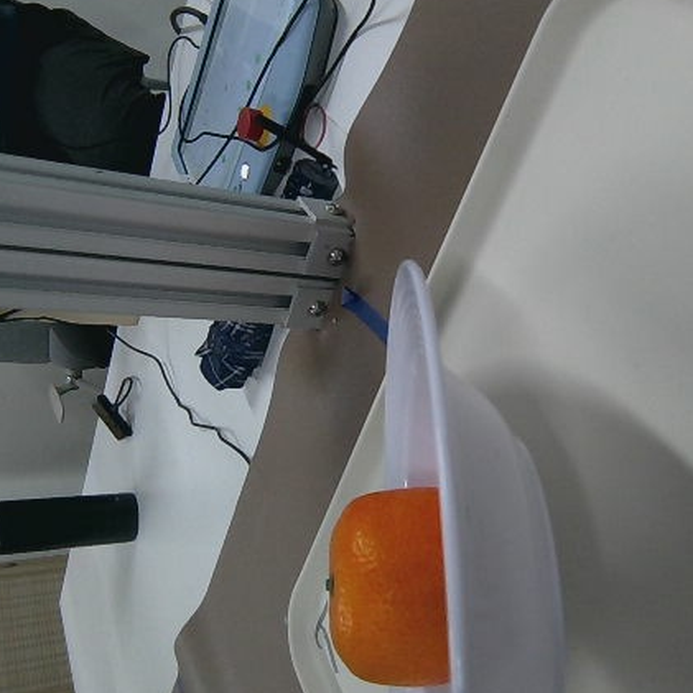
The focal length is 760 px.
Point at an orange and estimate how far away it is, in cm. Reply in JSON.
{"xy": [386, 583], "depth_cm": 20.3}
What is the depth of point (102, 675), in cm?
121.7
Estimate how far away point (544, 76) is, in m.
0.28
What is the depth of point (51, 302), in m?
0.35
